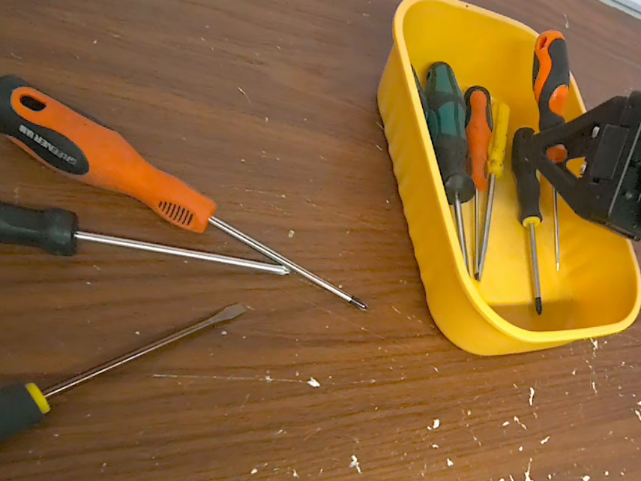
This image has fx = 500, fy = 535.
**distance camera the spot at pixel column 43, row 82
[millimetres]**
339 mm

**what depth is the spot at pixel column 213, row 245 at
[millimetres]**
321 mm

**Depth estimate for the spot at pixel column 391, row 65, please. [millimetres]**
361 mm

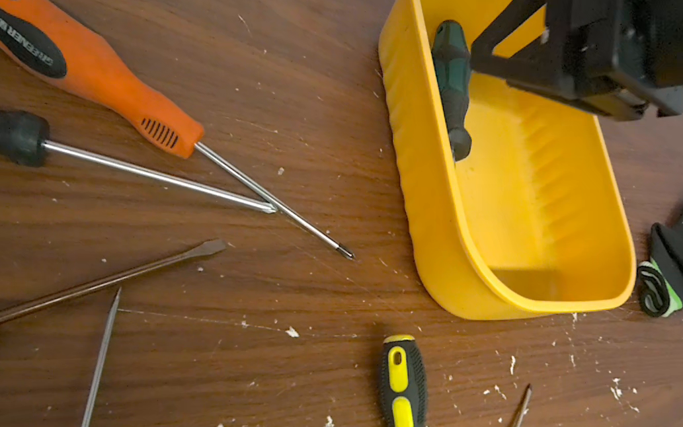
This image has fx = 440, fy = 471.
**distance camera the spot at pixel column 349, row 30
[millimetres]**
352 mm

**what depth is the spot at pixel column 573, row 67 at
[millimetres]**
208 mm

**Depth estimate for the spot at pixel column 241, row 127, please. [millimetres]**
278 mm

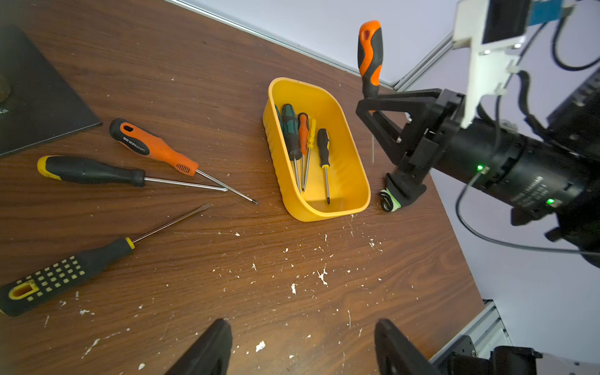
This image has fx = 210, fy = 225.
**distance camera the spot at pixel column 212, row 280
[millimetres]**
271 mm

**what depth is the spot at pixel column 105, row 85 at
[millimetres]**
284 mm

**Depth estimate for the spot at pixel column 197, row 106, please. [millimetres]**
343 mm

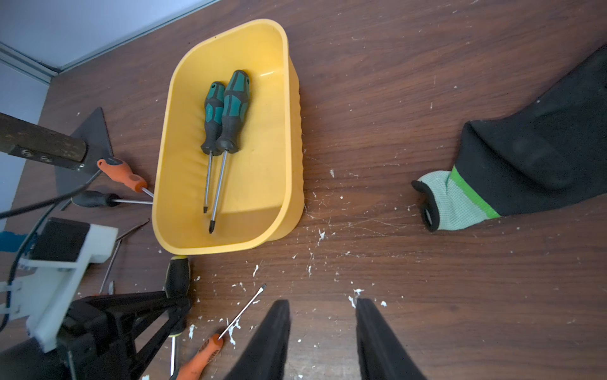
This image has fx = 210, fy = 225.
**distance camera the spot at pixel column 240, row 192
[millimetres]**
284 mm

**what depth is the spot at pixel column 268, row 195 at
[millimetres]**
269 mm

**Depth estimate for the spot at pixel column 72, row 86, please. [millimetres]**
522 mm

